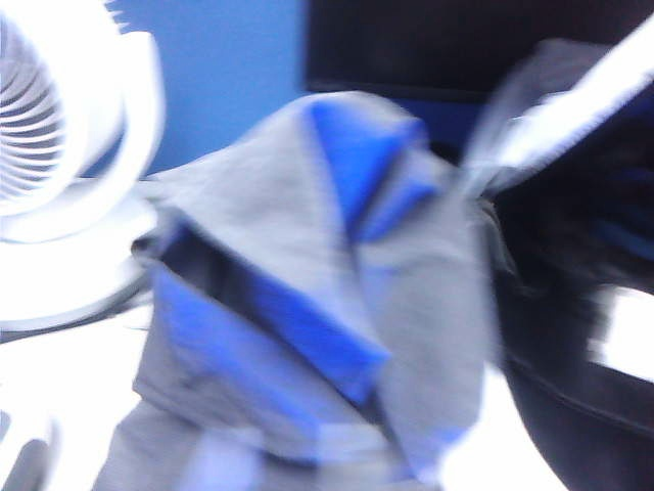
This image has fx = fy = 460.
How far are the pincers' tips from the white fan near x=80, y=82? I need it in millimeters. 333 millimeters
